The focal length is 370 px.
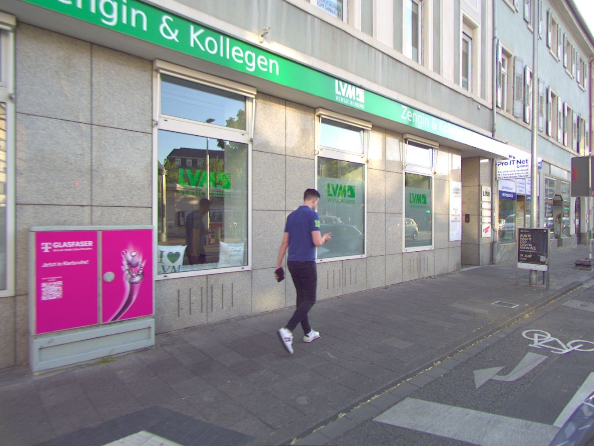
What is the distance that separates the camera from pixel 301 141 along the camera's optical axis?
20.2 feet

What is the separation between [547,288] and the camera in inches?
301

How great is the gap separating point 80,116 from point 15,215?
46.4 inches

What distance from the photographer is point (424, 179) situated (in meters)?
9.50

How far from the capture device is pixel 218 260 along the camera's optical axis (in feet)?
18.2

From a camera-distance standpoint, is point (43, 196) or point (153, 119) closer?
point (43, 196)

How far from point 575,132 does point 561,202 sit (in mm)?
3912

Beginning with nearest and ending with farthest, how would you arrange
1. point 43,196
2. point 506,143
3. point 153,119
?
point 43,196 < point 153,119 < point 506,143

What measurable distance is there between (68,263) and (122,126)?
5.23 feet

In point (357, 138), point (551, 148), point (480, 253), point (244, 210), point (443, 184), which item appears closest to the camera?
point (244, 210)

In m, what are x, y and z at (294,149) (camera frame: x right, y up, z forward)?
(-0.05, 1.15, 6.04)

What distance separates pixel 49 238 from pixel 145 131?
5.27 ft

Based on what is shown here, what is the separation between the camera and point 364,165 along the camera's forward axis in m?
7.36

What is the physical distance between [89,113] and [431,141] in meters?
7.40

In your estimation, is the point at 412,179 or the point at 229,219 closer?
the point at 229,219

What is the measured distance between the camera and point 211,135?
16.5ft

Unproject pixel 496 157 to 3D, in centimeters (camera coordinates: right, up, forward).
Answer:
(634, 202, 1166)

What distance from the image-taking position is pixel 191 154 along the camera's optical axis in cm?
1077

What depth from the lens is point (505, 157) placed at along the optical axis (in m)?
12.1

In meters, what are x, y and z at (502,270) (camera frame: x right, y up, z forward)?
(5.54, -1.24, 9.96)

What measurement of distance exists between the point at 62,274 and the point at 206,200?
284 centimetres

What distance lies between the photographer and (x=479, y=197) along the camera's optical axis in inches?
442
